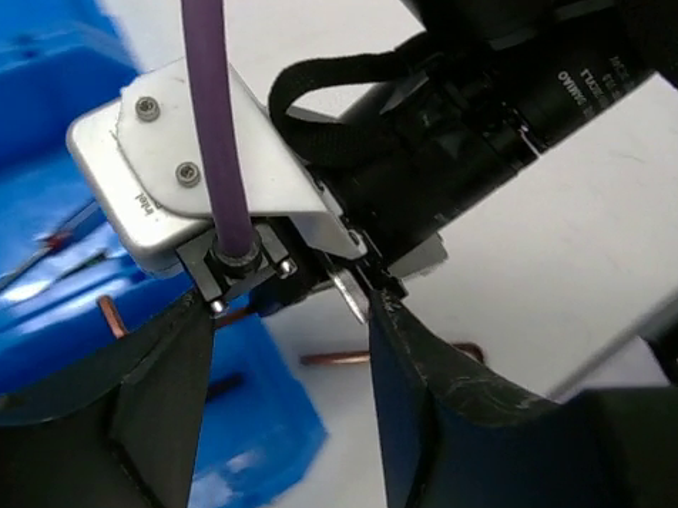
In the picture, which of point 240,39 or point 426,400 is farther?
point 240,39

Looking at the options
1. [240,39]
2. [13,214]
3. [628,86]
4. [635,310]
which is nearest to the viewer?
[628,86]

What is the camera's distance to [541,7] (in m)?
0.135

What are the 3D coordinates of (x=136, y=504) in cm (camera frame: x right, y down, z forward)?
(-3.1, 3.8, 8.5)

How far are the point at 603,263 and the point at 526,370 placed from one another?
0.135 metres

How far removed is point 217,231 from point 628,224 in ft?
1.772

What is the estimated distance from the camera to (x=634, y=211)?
0.566m

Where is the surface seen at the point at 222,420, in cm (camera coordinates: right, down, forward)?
(-8.7, 12.4, 41.6)

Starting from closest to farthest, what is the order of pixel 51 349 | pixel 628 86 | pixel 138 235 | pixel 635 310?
pixel 138 235, pixel 628 86, pixel 51 349, pixel 635 310

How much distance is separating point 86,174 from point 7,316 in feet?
0.702

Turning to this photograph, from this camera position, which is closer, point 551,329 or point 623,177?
point 551,329

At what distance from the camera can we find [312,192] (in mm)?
135

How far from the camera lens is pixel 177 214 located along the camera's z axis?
0.410 feet

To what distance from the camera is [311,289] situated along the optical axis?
0.577ft

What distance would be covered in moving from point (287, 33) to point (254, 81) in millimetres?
60

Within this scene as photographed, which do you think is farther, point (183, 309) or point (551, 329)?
point (551, 329)

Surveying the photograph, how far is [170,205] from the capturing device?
0.123 metres

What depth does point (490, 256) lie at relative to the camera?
1.672ft

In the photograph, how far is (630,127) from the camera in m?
0.587

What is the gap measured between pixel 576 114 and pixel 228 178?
0.112m

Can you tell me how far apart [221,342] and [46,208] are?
0.167m

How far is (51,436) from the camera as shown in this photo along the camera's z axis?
2.29 inches

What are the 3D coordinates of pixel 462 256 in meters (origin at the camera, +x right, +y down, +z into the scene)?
(0.109, 0.002, 0.502)
